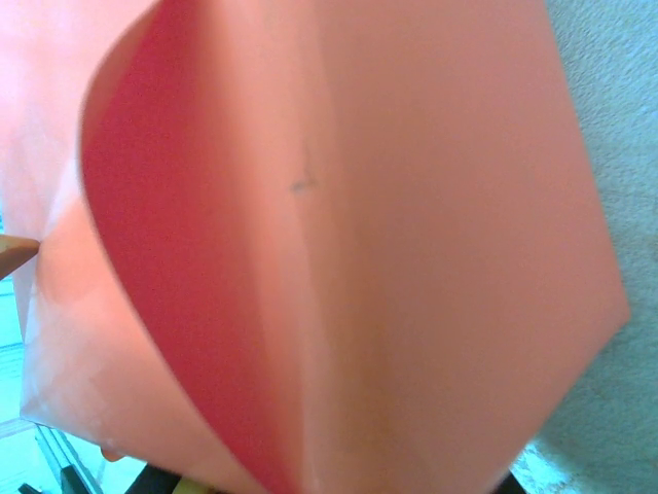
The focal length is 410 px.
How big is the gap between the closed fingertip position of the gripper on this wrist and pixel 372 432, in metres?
0.042

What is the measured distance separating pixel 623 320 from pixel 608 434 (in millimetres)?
23

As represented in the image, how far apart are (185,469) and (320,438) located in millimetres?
20

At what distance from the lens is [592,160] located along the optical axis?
7.6 cm

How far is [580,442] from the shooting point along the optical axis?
0.082 meters

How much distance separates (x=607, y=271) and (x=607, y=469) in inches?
1.58

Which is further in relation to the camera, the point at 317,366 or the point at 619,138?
the point at 619,138

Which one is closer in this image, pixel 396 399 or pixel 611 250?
pixel 396 399

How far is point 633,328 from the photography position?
0.242 feet

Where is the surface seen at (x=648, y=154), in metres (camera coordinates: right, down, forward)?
(0.056, -0.016, 0.070)

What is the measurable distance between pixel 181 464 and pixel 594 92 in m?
0.094

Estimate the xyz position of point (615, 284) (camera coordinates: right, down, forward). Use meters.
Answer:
(0.053, 0.007, 0.074)

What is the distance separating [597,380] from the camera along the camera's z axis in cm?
7.8

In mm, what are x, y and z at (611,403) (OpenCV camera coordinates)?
(55, 31, 77)

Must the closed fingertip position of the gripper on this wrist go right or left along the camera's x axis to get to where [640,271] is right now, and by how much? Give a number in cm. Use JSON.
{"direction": "right", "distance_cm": 5.6}

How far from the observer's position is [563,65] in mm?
77

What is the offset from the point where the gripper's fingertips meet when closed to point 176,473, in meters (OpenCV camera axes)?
(-0.021, -0.002, -0.038)

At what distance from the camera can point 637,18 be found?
0.227ft

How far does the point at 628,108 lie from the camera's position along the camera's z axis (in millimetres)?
71

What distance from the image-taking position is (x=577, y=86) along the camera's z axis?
7.6cm

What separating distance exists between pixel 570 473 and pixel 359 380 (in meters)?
0.064

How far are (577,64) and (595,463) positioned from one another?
0.078 m

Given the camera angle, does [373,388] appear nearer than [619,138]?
Yes

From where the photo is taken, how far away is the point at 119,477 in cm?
32.0
